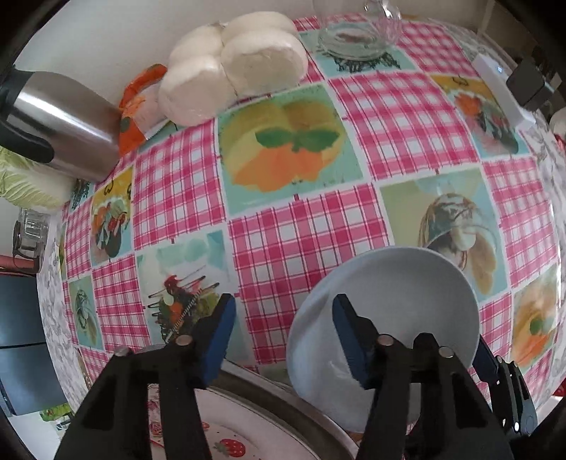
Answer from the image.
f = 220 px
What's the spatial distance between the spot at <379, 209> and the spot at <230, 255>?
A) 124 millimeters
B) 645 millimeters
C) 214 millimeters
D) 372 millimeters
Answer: A
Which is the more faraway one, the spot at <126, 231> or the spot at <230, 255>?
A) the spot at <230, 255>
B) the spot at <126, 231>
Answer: B
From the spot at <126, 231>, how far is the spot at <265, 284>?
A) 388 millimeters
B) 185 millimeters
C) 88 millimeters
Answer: B
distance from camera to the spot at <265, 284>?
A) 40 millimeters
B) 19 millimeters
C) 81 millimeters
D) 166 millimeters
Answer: D
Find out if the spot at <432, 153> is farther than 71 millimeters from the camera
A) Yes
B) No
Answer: A
